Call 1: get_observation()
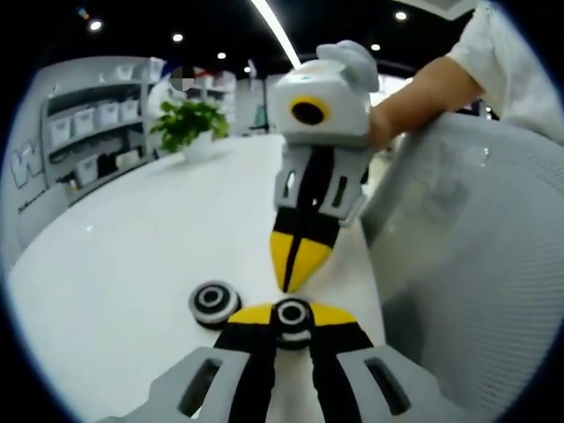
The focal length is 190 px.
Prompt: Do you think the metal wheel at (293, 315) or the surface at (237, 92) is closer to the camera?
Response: metal wheel at (293, 315)

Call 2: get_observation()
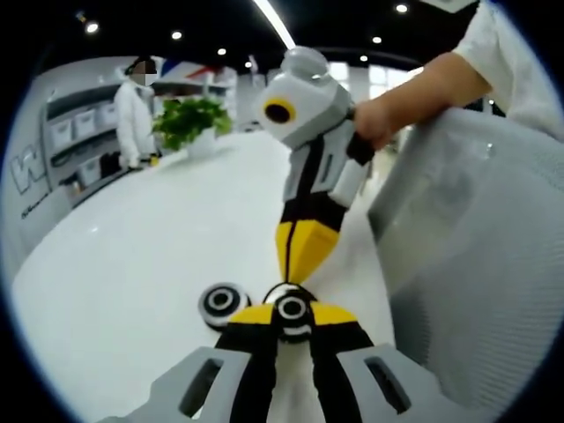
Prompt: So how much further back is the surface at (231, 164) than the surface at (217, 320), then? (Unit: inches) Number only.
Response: 18.0

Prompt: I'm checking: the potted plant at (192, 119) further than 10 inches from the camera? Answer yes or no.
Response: yes

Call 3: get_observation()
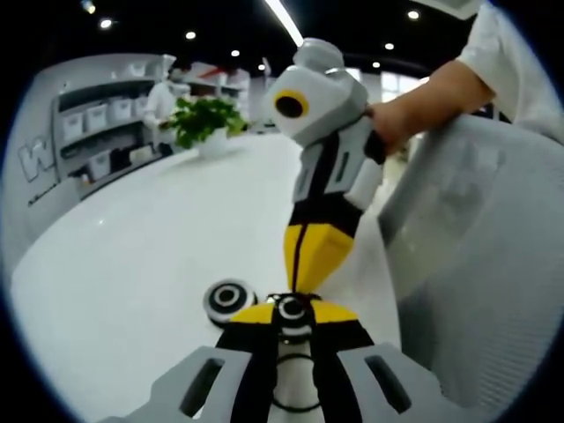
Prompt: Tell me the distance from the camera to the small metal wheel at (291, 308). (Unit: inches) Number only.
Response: 4.9

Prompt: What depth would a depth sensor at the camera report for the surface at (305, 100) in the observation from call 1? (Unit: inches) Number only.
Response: 3.6

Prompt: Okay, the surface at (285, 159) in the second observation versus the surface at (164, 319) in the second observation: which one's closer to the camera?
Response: surface at (164, 319) in the second observation

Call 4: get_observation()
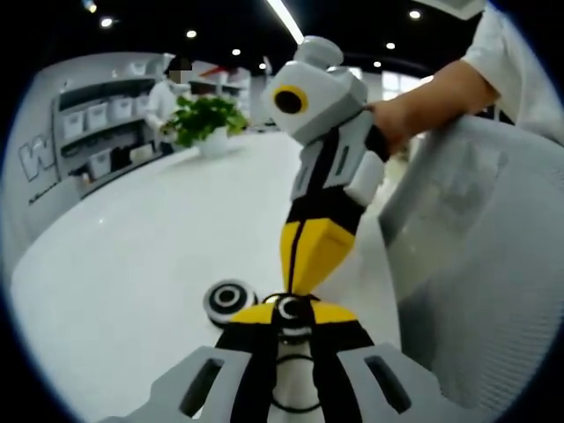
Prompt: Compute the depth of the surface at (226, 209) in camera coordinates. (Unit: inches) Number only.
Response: 11.9

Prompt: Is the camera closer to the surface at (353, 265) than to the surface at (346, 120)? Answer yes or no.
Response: no

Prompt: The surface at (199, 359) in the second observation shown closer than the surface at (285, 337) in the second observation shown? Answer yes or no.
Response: yes

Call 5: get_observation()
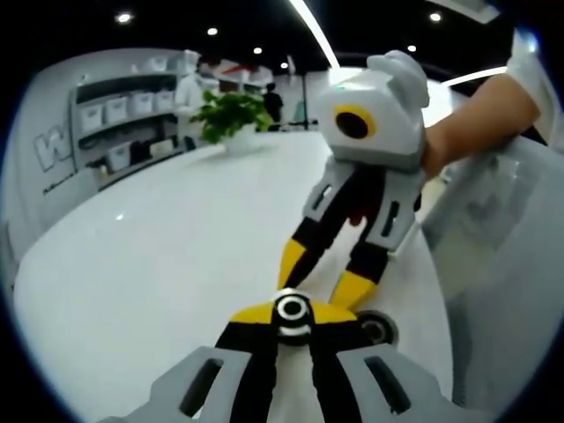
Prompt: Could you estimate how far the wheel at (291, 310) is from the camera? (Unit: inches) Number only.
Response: 4.8

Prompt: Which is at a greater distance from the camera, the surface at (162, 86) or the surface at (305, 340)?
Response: surface at (162, 86)

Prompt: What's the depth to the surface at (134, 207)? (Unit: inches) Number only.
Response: 13.9

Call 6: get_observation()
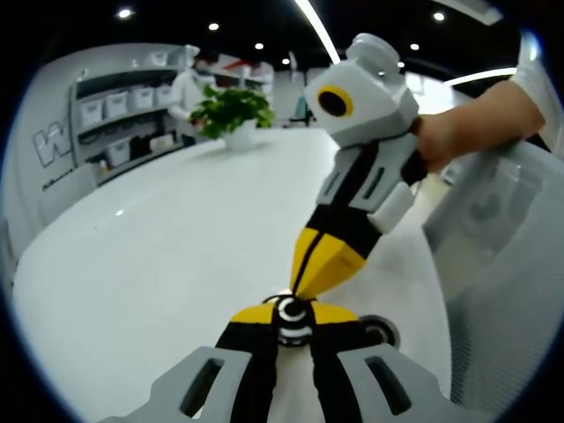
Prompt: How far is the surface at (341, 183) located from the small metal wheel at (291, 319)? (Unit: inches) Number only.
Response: 4.2

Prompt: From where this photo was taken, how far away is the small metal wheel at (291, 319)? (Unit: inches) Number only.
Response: 4.5

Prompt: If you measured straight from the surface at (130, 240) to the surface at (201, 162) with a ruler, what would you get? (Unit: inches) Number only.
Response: 18.3

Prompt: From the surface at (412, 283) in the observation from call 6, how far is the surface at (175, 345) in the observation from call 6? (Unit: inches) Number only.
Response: 8.7

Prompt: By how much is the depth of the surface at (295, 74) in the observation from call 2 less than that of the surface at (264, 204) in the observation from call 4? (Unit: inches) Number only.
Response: 7.4

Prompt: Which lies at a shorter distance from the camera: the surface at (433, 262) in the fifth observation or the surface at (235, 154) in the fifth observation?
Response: surface at (433, 262) in the fifth observation

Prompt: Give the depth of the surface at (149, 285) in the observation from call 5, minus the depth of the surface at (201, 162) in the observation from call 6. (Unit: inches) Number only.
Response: -18.1

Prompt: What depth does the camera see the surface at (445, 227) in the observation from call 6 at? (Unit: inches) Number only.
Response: 7.7

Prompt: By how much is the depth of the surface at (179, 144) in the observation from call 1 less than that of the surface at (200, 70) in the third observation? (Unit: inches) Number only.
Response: 73.6

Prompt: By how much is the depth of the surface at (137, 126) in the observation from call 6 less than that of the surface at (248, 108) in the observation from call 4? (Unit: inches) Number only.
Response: 87.6

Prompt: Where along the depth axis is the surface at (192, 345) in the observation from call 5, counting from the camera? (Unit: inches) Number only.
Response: 4.2

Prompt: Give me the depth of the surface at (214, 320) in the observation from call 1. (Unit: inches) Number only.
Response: 4.5

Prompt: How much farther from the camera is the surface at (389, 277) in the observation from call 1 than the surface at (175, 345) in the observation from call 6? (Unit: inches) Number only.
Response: 3.7

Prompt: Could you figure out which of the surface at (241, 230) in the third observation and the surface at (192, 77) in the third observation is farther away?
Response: surface at (192, 77) in the third observation

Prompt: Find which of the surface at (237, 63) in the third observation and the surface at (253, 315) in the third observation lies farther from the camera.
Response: surface at (237, 63) in the third observation

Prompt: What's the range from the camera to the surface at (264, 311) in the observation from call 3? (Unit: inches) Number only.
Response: 3.8

